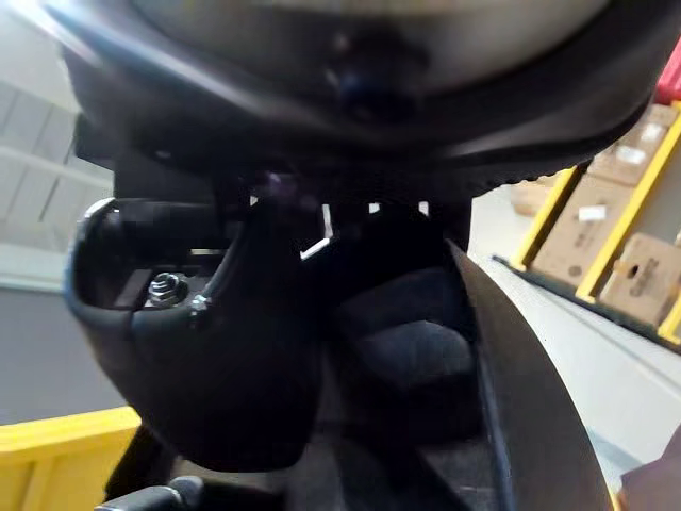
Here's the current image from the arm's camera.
Find the distance between point column 150, row 480 and point column 210, row 146. Answer in centimetres. Tell me briefly.

Around 8.1 cm.

How far off is point column 117, row 181 from whoever took this picture (centimetres)? Answer in a sentence.

It's about 7.2 cm away.

Point column 407, row 174: less than 10 cm from camera? Answer yes or no.

yes

Which of these is closer to the viewer: point column 153, row 47 or point column 150, row 480? Answer in a sentence.

It looks like point column 153, row 47 is nearer.

i need the depth for point column 496, row 147
Answer in centimetres. Answer in a sentence.

Its depth is about 6.2 cm.

what depth is point column 448, row 449 at
Answer in centimetres. Tell me briefly.

Approximately 6.9 cm.

Along the viewing direction, how far away is point column 210, row 146 (centimetres)? Answer in a sentence.

Point column 210, row 146 sits about 6.3 cm away.

